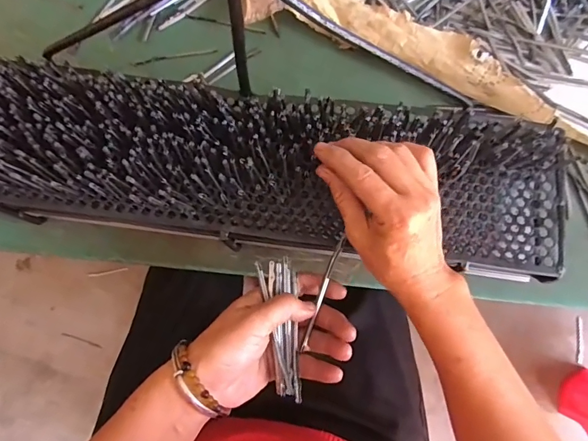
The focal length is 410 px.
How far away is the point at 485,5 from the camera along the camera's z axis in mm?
502

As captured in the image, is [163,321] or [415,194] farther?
[163,321]

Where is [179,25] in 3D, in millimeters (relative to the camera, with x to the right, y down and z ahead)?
(-144, -245, 512)

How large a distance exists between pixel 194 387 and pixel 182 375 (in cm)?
1.2

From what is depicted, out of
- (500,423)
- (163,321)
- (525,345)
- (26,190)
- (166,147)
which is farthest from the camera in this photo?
(525,345)

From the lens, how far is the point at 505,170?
1.272ft

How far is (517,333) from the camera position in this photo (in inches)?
39.90

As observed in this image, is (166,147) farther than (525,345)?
No

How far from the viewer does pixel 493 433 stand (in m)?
0.285

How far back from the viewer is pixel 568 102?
1.583ft

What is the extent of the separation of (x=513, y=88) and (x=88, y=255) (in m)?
0.500

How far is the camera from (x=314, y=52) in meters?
0.508

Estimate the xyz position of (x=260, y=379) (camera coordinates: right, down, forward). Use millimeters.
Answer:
(-27, 126, 329)

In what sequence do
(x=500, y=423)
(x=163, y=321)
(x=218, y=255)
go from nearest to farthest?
(x=500, y=423) < (x=218, y=255) < (x=163, y=321)

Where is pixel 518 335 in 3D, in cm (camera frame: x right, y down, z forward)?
(54.2, 27.8, 101.3)

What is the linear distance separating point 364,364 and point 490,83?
0.342 m

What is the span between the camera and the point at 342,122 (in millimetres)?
348

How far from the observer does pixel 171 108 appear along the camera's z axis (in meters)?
0.353

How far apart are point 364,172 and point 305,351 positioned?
0.502ft

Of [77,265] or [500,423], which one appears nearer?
[500,423]

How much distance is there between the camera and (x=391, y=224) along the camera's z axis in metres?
0.277

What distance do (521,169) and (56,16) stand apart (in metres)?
0.583

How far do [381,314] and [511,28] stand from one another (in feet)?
1.242
